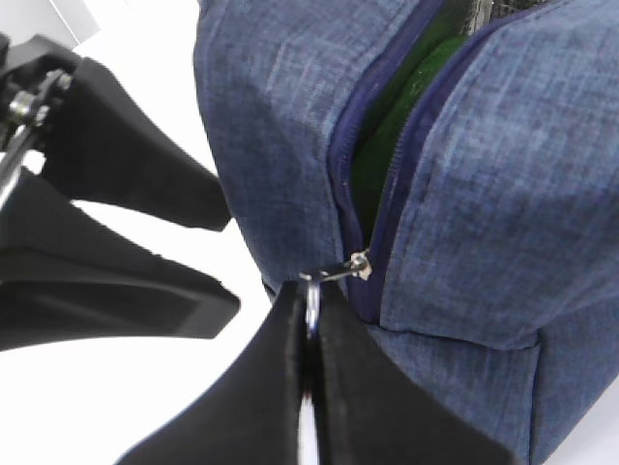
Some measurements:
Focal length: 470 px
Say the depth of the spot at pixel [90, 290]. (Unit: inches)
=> 5.7 inches
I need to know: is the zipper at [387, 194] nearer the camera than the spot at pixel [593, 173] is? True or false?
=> False
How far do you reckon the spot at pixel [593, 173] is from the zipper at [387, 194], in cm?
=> 4.0 centimeters
